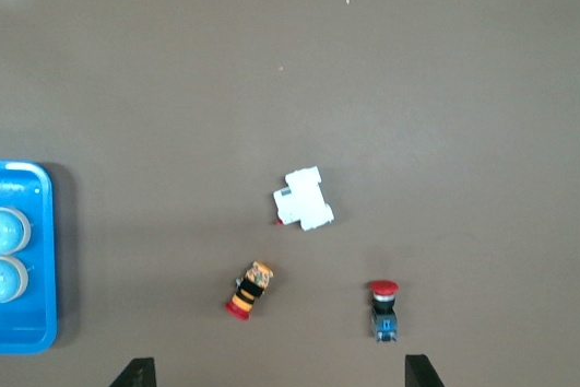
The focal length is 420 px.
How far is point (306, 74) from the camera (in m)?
0.577
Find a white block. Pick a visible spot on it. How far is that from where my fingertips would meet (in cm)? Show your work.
Where the fingertips would meet: pixel (280, 363), depth ≈ 16.4 cm
White block: pixel (306, 200), depth ≈ 55.8 cm
Ahead = object depth - fingertip depth = 55.8 - 16.4 = 39.4 cm
Right of the fingertips ≈ 0.8 cm
Down from the fingertips ≈ -7.1 cm
Straight-line distance = sqrt(ahead^2 + right^2 + down^2) = sqrt(39.4^2 + 0.8^2 + (-7.1)^2) = 40.0 cm
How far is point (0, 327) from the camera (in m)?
0.599
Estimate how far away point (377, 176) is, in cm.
59.0
